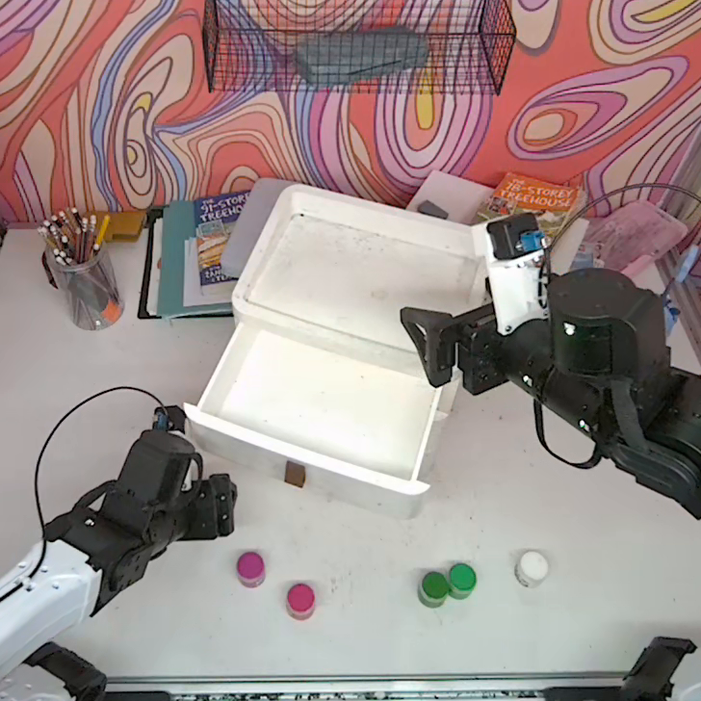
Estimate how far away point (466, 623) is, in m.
0.834
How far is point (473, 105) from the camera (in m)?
1.101
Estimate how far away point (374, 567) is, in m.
0.860
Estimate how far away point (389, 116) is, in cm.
111.8
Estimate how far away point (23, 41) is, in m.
0.999
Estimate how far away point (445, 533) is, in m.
0.895
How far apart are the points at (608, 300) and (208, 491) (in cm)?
48.2
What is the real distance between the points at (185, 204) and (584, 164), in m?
0.678
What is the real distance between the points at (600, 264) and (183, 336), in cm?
66.9
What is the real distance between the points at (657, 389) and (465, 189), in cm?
71.6
